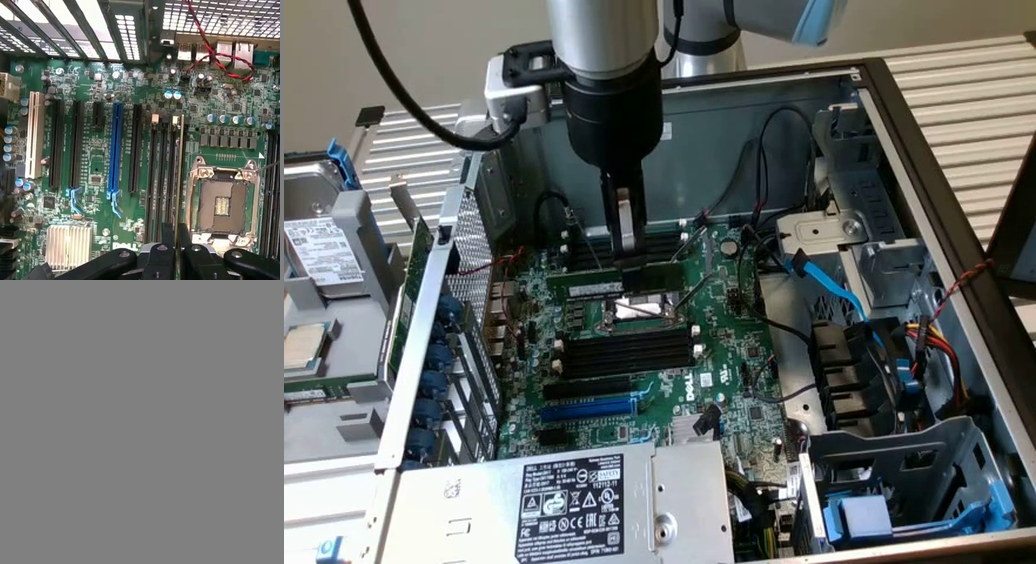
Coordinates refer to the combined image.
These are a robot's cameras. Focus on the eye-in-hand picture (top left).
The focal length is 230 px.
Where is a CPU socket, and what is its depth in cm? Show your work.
Position in the image: (223, 201)
Edge pixels: (185, 203), (257, 208)
Span in the image = √((257 - 185)² + (208 - 203)²) = 72 px
Real span ≈ 7.8 cm
Depth = focal length × real span / span in the image = 230 × 7.8 / 72 = 24.9 cm
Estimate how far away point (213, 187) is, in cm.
24.3
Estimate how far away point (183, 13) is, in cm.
17.5
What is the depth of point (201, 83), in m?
0.242
